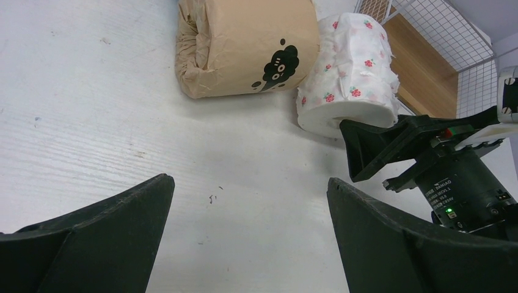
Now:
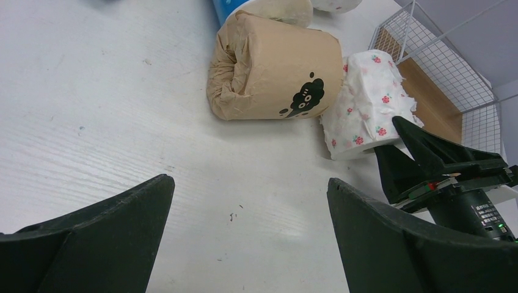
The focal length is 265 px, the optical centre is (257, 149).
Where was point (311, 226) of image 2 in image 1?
[297, 201]
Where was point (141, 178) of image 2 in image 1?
[109, 167]
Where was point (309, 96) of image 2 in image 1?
[282, 66]
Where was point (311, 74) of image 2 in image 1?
[282, 41]
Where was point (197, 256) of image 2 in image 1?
[177, 242]
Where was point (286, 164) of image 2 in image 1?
[267, 140]
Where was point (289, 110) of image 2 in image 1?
[262, 82]
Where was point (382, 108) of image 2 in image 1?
[362, 70]
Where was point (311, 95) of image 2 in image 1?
[285, 64]
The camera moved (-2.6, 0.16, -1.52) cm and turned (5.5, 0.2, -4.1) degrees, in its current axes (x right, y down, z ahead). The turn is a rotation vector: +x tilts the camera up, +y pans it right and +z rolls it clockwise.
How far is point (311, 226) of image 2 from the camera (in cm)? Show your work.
Match in image 1: (297, 201)
Lens distortion: small
Without the rotation = (297, 201) rotated by (-5.5, -0.2, 4.1) degrees = (292, 231)
Parallax in x = 292 - 311 = -19 px
Pixels from centre = 292 - 257 = 35 px
Depth = (focal length · move right - pixels from centre · move ahead) / parallax = (265 · (-2.6) - 35 · (-1.52)) / (-19) = (-689 - (-53.2)) / (-19) = -635.8 / (-19) = 33.5 cm
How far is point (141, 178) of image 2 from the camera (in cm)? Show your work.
Match in image 1: (109, 167)
Lens distortion: small
Without the rotation = (109, 167) rotated by (-5.5, -0.2, 4.1) degrees = (105, 182)
Parallax in x = 105 - 141 = -36 px
Pixels from centre = 105 - 257 = -152 px
Depth = (focal length · move right - pixels from centre · move ahead) / parallax = (265 · (-2.6) - (-152) · (-1.52)) / (-36) = (-689 - 231.04) / (-36) = -920.04 / (-36) = 25.6 cm
